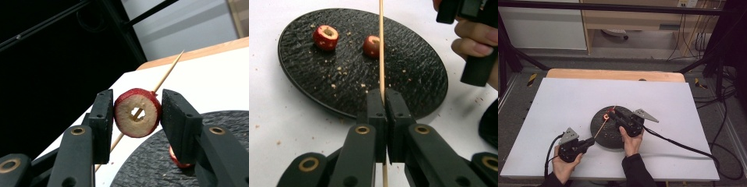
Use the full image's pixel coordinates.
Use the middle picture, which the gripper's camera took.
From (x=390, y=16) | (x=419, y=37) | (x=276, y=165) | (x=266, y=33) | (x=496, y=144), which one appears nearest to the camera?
(x=276, y=165)

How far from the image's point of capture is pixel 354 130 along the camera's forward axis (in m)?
0.071

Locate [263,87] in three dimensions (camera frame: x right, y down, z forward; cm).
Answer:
(-10.9, -0.6, 16.1)

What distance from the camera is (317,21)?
0.752 feet

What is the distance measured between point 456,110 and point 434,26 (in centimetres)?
23.2

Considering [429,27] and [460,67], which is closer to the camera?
[460,67]

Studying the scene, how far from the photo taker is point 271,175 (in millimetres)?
118

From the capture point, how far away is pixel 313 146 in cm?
14.0

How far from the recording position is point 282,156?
12.8 cm

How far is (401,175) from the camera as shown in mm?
145

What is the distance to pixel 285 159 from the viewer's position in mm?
127

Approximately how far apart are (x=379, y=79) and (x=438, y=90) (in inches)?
2.78

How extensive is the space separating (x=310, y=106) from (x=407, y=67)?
0.446 ft

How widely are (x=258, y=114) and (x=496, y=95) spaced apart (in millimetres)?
315

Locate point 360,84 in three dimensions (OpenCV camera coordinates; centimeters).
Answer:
(-1.4, -1.0, 18.7)

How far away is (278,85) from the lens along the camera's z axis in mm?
168

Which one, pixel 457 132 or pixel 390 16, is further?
pixel 390 16

